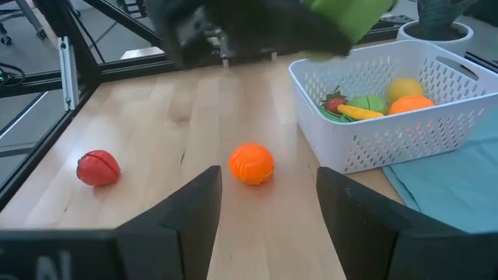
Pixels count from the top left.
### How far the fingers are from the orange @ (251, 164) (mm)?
Roughly 176 mm.

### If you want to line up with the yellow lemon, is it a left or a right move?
Right.

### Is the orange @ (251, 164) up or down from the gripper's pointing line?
Down.

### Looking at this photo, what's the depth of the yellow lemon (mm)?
Roughly 343 mm.

